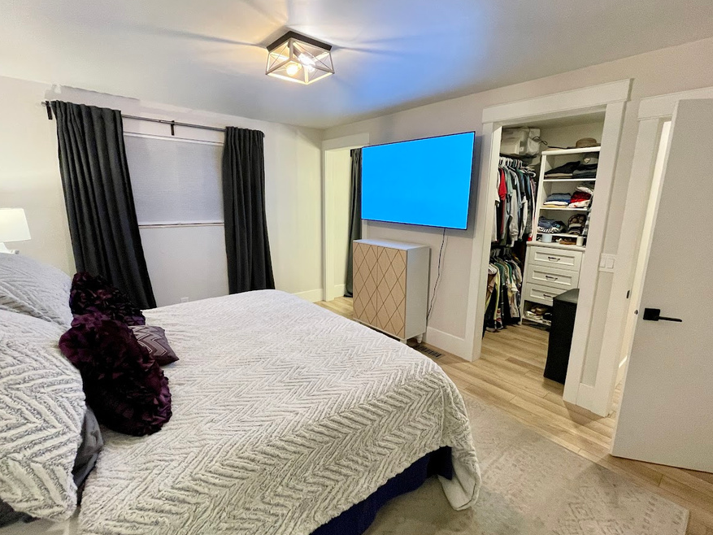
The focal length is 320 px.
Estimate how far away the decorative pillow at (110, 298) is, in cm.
166.1
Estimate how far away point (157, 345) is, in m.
1.46
